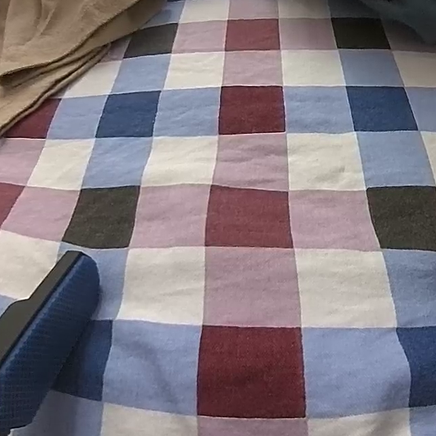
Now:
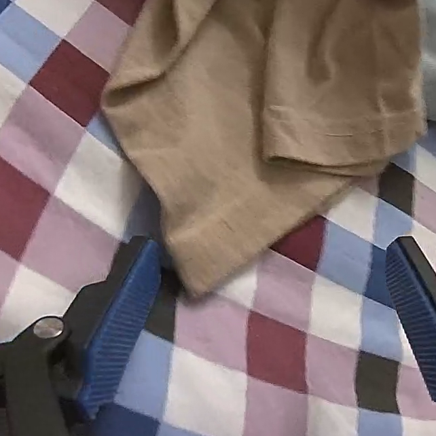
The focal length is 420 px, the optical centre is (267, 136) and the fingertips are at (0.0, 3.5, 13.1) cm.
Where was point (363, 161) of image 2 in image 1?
[83, 41]
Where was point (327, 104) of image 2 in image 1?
[54, 27]
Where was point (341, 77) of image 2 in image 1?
[61, 4]
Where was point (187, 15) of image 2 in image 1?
out of view
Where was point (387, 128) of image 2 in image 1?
[91, 5]
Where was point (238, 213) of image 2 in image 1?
out of view
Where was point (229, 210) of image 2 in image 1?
out of view
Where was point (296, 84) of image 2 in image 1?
[21, 31]
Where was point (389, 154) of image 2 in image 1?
[104, 21]
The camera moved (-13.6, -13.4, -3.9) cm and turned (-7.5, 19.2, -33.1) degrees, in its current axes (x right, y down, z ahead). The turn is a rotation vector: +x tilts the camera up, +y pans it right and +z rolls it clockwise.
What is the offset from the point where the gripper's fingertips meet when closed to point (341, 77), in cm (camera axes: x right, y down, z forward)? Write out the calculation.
Same point in image 1: (61, 4)
Lens distortion: too large to triangulate
Depth by eye ≈ 18.4 cm
Right of the camera = (x − centre x) × depth / focal length = (341 − 267) × 18.4 / 420 = 3.2 cm
Down from the camera = (y − centre y) × depth / focal length = (77 − 136) × 18.4 / 420 = -2.6 cm
Offset = (right, down, depth) − fingertips = (3.2, -2.6, 18.4) − (0.0, 3.5, 13.1) = (3.2, -6.1, 5.3) cm
Between the fingers? no
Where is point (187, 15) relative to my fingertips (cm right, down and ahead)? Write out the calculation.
Same point in image 1: out of view, so can't triangulate
Depth by eye ≈ 15.2 cm
Right of the camera ≈ -3.0 cm
Down from the camera ≈ -4.6 cm
Offset = (right, down, depth) − fingertips = (-3.0, -4.6, 15.2) − (0.0, 3.5, 13.1) = (-3.0, -8.1, 2.1) cm
Between the fingers? no
